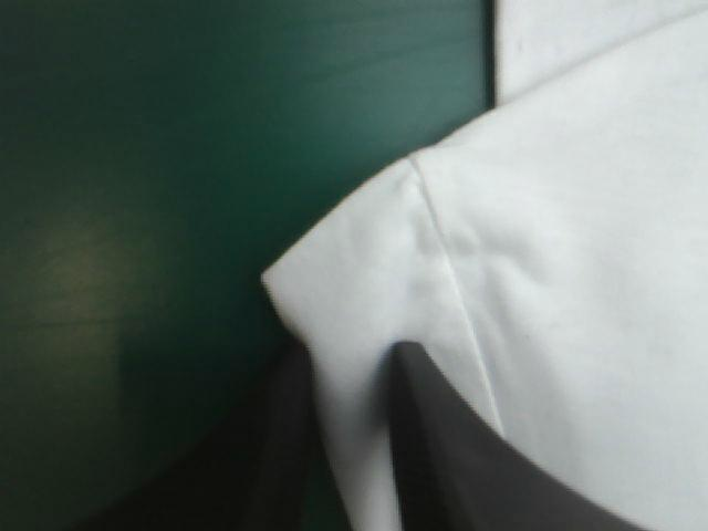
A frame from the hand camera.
Q1. From where this photo was taken, how far away is the T-shirt at x=552, y=245 (inches)? Write numbers in words.
A1. Four inches.

Q2. The spot at x=274, y=18 is how far from the camera (inches)? Write numbers in words.
A2. Four inches.

Q3. Compare the depth of the spot at x=21, y=302 and the spot at x=167, y=506. Which is farther?
A3. The spot at x=21, y=302.

Q4. How far is the spot at x=27, y=433 away from the T-shirt at x=552, y=245 (inches)? Write numbers in words.
A4. Five inches.

Q5. Tell me the distance from the camera to the spot at x=673, y=191. Report lengths in inches. Write numbers in words.
A5. Five inches.

